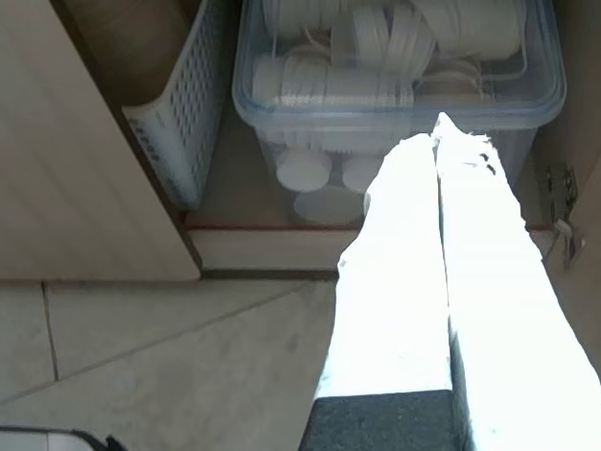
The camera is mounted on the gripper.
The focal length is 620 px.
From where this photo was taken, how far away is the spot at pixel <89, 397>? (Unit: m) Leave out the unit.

0.767

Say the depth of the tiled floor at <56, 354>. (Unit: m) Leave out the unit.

0.798

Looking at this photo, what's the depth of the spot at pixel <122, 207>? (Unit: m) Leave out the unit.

0.619

